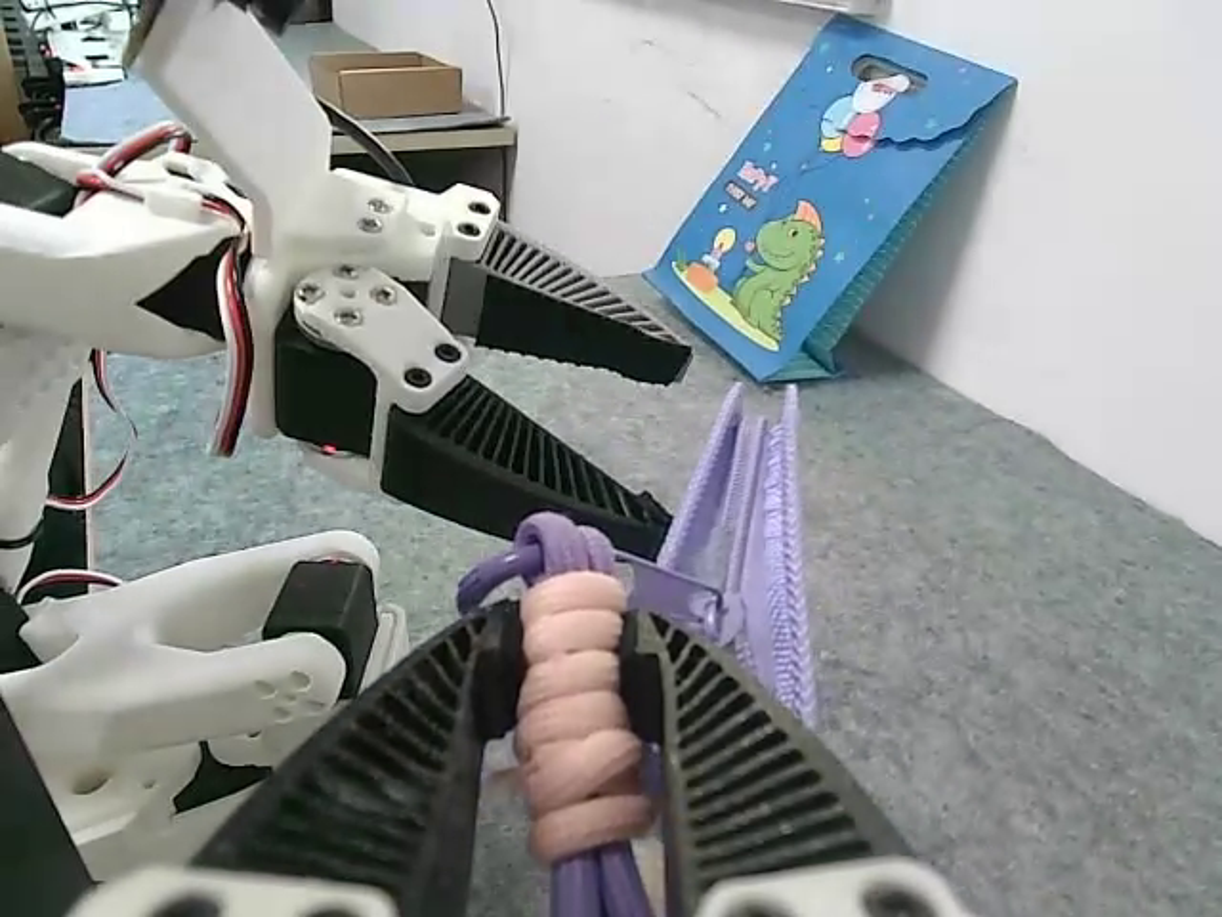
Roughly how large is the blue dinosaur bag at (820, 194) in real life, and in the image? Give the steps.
True span ≈ 26.5 cm
Endpoints: (726, 350), (912, 43)
Span in the image = √((912 − 726)² + (350 − 43)²) = 359 px
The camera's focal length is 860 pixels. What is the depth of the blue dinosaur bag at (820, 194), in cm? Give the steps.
Depth = focal length × true span / span in the image = 860 × 26.5 / 359 = 63.5 cm
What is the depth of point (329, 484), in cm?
51.7
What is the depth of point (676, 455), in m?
0.566
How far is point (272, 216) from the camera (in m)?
0.172
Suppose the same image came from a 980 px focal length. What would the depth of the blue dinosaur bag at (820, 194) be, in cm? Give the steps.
Depth = focal length × true span / span in the image = 980 × 26.5 / 359 = 72.3 cm
